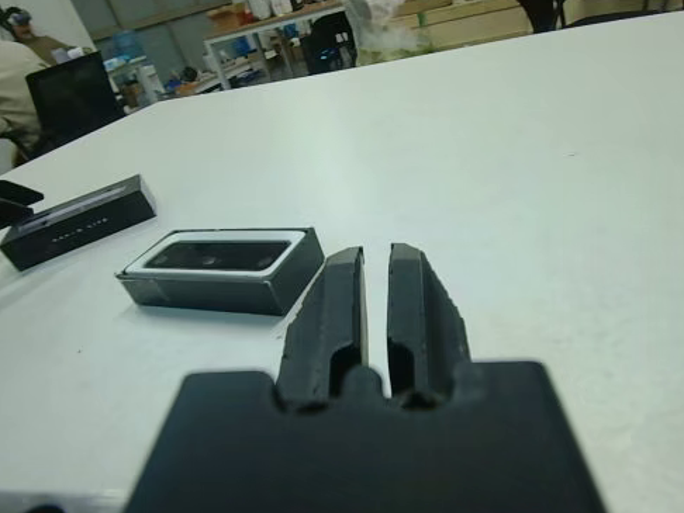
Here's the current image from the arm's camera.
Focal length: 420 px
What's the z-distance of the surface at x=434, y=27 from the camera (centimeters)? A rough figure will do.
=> Approximately 251 centimeters.
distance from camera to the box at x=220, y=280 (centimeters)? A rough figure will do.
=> Approximately 21 centimeters.
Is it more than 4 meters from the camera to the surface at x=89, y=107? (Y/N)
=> N.
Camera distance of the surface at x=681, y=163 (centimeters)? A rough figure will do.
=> Approximately 22 centimeters.
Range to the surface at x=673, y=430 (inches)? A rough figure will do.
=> Approximately 4 inches.
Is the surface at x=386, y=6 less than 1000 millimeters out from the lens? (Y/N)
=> N.
